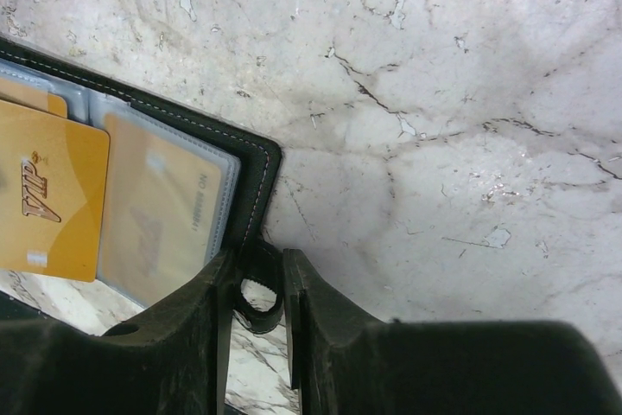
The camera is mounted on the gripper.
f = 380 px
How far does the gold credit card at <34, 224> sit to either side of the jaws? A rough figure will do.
10 cm left.
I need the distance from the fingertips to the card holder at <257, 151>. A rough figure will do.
4 cm.
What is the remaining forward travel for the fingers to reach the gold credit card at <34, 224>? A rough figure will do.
2 cm.
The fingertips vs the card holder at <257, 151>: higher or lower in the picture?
Lower.
